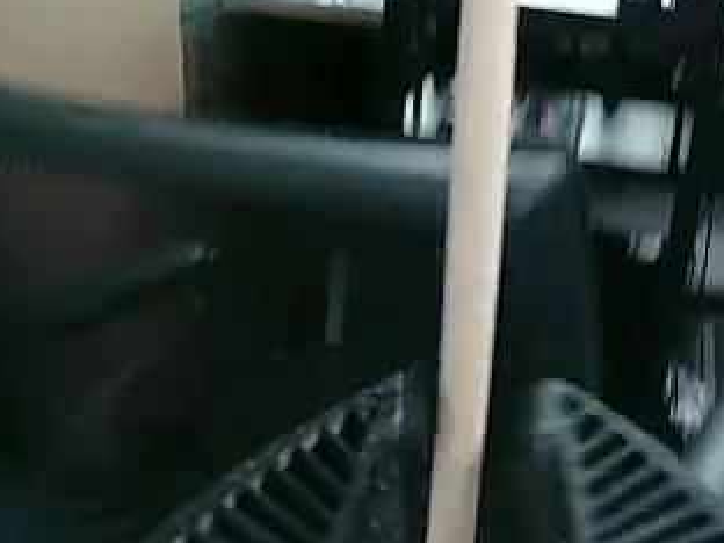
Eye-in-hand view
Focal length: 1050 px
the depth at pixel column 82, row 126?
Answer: 0.462 m
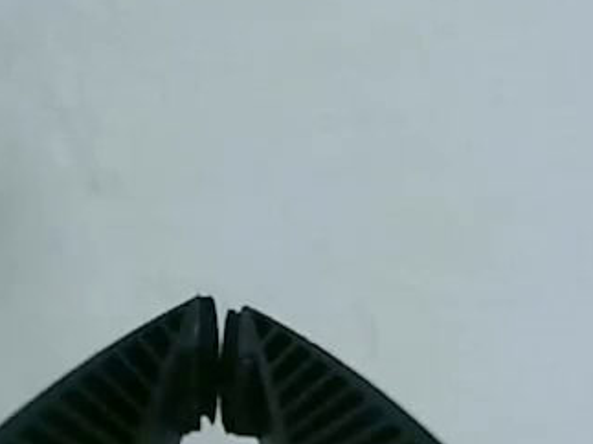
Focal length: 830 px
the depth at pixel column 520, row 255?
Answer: 0.229 m
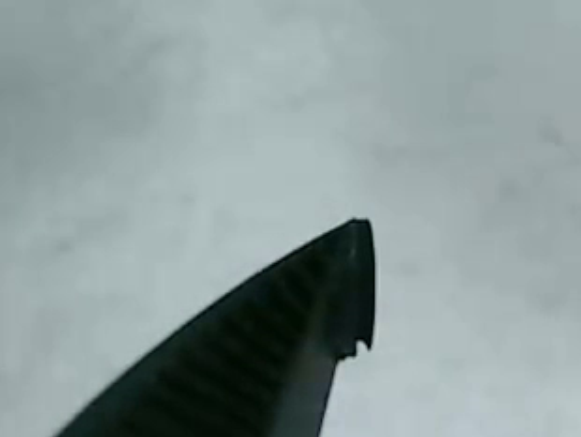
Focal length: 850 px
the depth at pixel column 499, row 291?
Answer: 0.244 m
